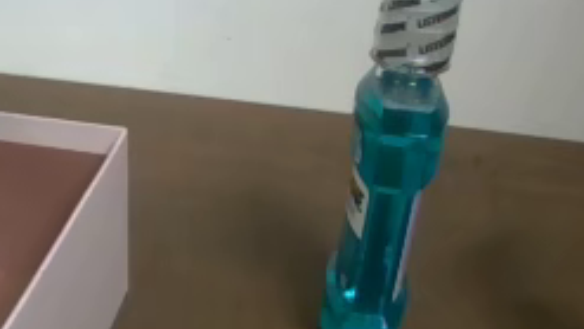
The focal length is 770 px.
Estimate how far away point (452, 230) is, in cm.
48.3
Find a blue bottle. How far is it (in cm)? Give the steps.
Pixel: (398, 100)
Endpoints: (353, 167), (430, 179)
Size in the image = sqrt((430 - 353)^2 + (179 - 167)^2) = 78 px
Physical size ≈ 3.2 cm
Depth = focal length * physical size / size in the image = 770 * 3.2 / 78 = 31.6 cm
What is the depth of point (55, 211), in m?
0.379
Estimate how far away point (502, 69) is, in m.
0.599
